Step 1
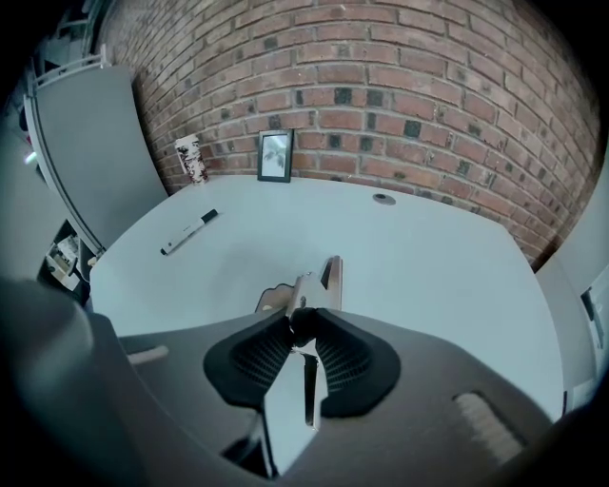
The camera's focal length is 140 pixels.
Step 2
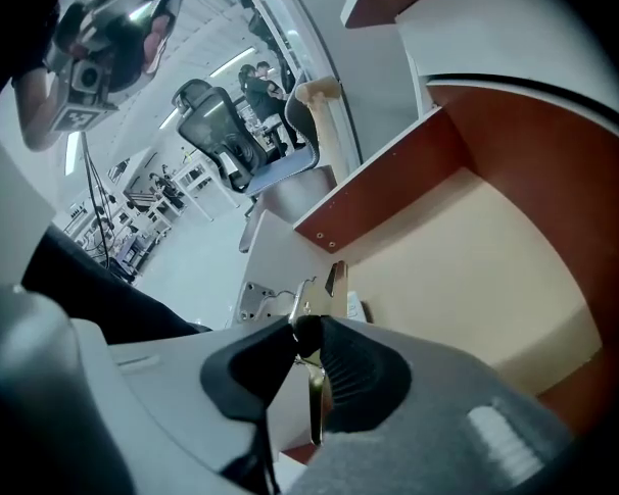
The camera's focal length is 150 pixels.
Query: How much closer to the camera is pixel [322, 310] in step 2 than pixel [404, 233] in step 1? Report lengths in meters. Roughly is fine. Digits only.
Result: 0.12
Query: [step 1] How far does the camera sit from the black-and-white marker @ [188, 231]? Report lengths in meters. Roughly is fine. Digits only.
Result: 0.25
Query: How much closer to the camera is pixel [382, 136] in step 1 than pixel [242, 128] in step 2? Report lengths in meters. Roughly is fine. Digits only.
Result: 0.44
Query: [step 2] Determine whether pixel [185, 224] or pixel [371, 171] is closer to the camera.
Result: pixel [371, 171]
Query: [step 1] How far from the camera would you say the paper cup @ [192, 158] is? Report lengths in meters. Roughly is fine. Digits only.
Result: 0.39
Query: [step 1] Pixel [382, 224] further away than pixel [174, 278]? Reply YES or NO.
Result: YES
